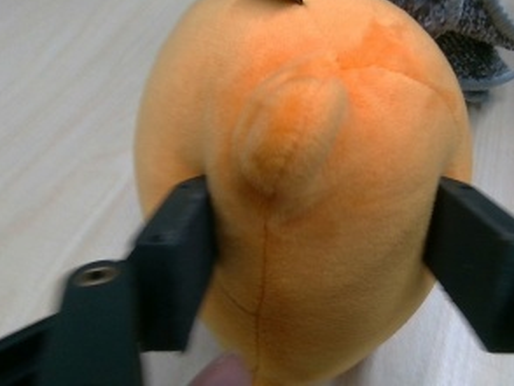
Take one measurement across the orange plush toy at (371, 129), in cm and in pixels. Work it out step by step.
True size ≈ 6.5 cm
Edge pixels: (216, 214), (457, 83)
Size in the image = sqrt((457 - 216)^2 + (214 - 83)^2) = 274 px
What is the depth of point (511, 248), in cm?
6.6
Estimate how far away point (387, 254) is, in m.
0.083
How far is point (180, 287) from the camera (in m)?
0.068
